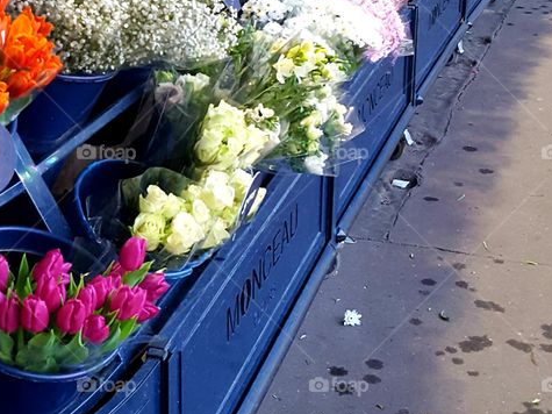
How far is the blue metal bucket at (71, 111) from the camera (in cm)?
177.2
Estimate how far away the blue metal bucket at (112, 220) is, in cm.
189.8
